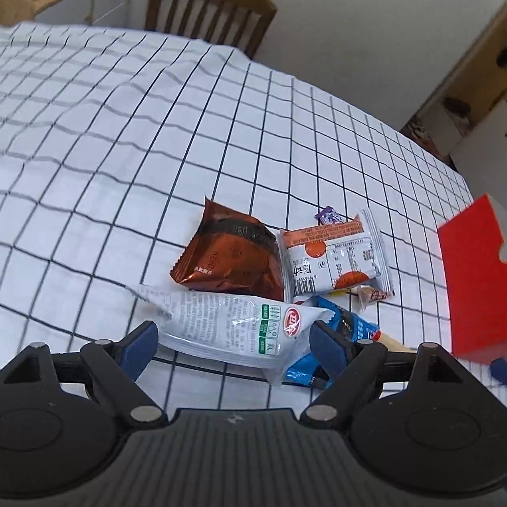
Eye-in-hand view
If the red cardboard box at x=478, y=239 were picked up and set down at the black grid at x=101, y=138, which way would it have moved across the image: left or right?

Left.

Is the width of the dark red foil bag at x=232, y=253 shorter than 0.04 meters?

No.

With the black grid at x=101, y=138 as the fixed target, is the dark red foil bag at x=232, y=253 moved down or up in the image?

Up.

